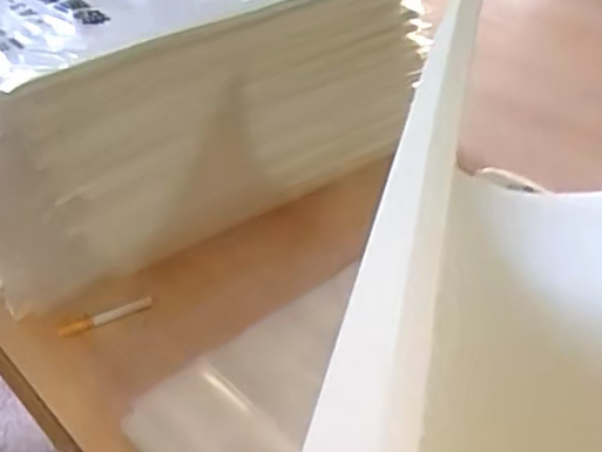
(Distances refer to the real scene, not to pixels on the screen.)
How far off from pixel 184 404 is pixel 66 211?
17.4cm

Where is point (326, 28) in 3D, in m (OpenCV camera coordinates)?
(0.020, -0.169, 0.632)

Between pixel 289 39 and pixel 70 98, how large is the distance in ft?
0.67

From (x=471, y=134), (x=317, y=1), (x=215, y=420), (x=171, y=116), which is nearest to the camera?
(x=215, y=420)

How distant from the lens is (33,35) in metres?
0.53

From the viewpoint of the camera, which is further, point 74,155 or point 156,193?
point 156,193

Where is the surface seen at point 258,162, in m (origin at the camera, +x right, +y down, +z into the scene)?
(-0.040, -0.057, 0.647)

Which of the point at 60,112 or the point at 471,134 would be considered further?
the point at 471,134

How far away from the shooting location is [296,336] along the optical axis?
55.9 cm

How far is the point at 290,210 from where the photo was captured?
0.71 meters

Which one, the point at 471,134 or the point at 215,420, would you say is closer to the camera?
the point at 215,420

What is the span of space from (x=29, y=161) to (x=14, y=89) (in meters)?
0.05

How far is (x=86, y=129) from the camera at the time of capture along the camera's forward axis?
0.49m

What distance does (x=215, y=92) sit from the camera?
1.841 feet

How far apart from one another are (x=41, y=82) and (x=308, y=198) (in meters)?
0.31

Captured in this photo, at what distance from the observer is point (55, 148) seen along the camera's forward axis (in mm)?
489

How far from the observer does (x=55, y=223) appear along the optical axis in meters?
0.52

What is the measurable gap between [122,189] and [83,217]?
3.8 centimetres

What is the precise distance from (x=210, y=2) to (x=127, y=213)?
0.19m

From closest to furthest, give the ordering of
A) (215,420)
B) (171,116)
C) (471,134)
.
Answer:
1. (215,420)
2. (171,116)
3. (471,134)

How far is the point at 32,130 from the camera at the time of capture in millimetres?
476

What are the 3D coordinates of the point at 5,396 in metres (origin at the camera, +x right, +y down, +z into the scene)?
(-0.631, 0.361, 1.393)

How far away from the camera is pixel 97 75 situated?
0.48 meters
